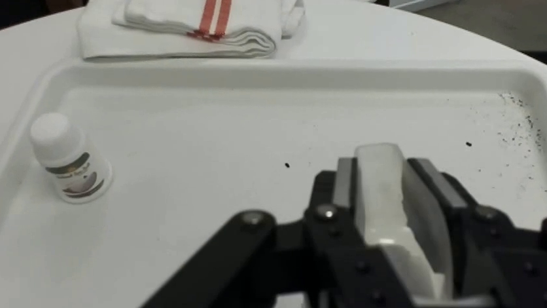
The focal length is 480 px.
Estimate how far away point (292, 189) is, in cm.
37.7
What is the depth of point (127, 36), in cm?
44.4
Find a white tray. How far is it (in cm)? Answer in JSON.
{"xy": [217, 133], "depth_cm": 42.1}
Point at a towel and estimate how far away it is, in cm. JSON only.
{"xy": [110, 39], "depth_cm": 44.3}
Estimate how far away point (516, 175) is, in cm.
37.4
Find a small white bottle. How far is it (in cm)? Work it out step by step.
Location: (74, 164)
Edge pixels: (35, 120), (98, 196)
Size in pixels = √((98 - 35)² + (196 - 120)²) = 99 px
Physical size ≈ 7.5 cm
Distance from the camera = focal length · physical size / size in pixels = 480 · 7.5 / 99 = 36.4 cm
